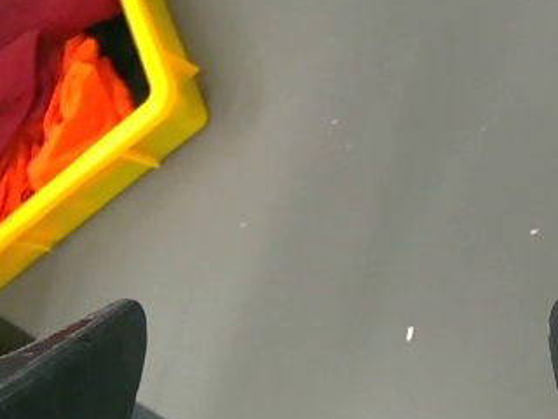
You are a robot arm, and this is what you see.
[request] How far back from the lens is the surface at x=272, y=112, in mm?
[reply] 469
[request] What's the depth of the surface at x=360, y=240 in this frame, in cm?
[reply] 41.2
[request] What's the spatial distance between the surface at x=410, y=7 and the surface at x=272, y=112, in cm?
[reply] 11.5
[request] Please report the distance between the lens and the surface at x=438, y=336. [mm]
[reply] 371
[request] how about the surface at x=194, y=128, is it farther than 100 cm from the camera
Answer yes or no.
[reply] no
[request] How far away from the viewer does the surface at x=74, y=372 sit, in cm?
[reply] 11.6
